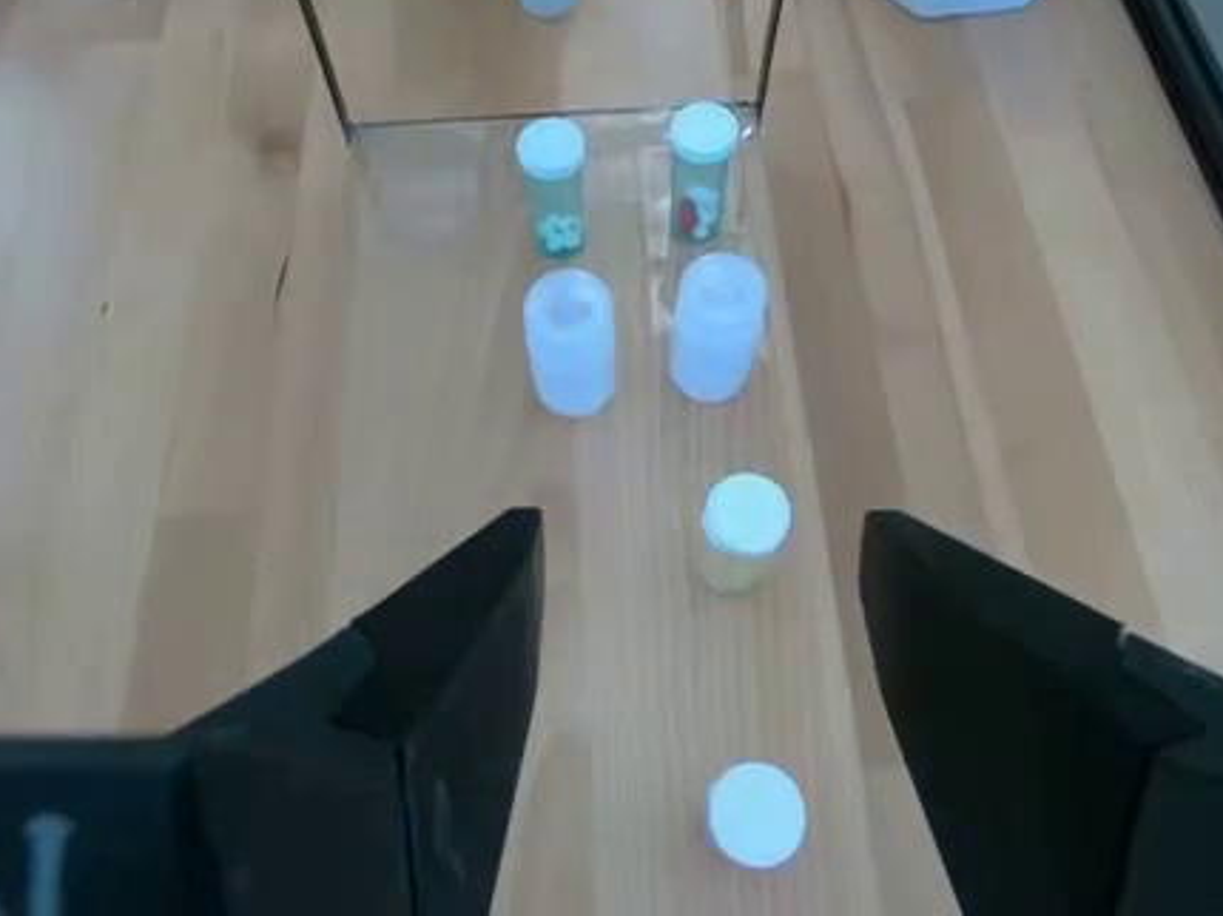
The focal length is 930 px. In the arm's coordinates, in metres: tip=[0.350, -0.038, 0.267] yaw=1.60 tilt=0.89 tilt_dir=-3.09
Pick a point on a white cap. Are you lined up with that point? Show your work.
White cap: at (757, 800)
Going straight down, the gripper lands at: (663, 795)
Gap right in the image: about 0.025 m
Gap up in the image: about -0.009 m
Image right, in the arm's axes = (cos(yaw), sin(yaw)) = (cos(1.60), sin(1.60)) = (-0.029, 1.000)
Image up, in the arm's axes = (-sin(yaw), cos(yaw)) = (-1.000, -0.029)
Move = gap right * image right + gap up * image up = 0.025 * (-0.029, 1.000) + (-0.009) * (-1.000, -0.029) = (0.008, 0.025) m
Target = tip + move = (0.350, -0.038) + (0.008, 0.025) = (0.358, -0.013) m
Distance to move = sqrt(0.008^2 + 0.025^2) = 0.026 m
Lined up (within 0.02 m)? 0.026 >= 0.02, so no
